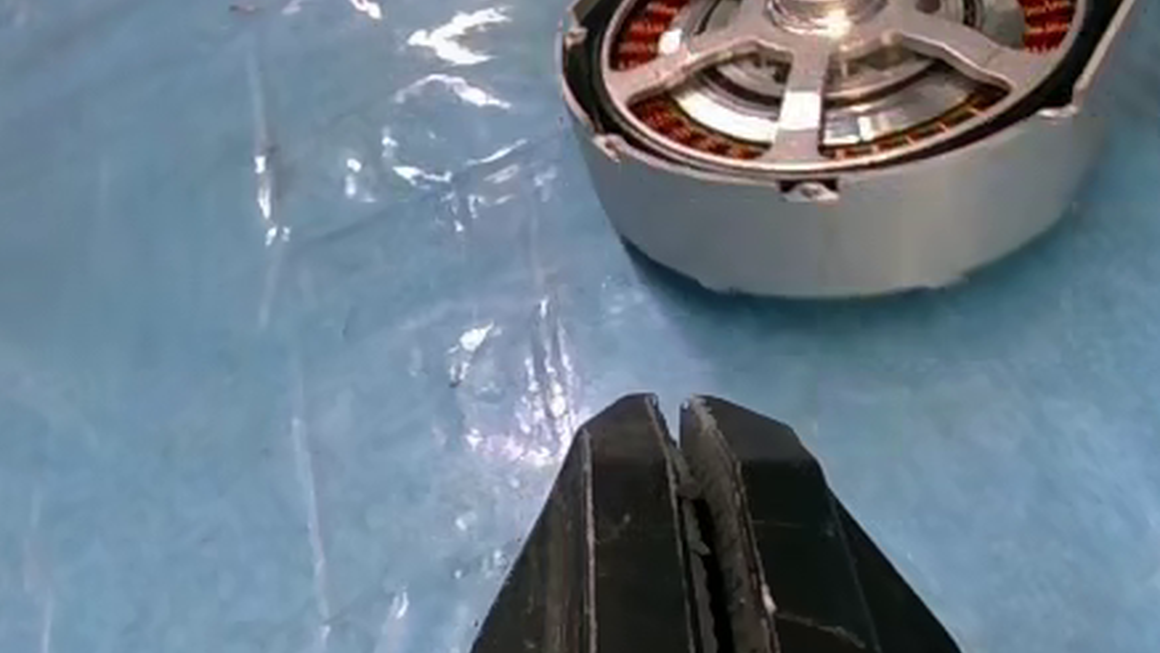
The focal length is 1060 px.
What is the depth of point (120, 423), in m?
0.20
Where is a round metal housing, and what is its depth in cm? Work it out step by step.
Pixel: (824, 83)
Endpoints: (574, 110), (1100, 54)
Span in the image = sqrt((1100 - 574)^2 + (110 - 54)^2) = 529 px
Actual span: about 8.3 cm
Distance = focal length * actual span / span in the image = 1060 * 8.3 / 529 = 16.6 cm
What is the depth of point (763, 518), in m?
0.07
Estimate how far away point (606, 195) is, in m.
0.18
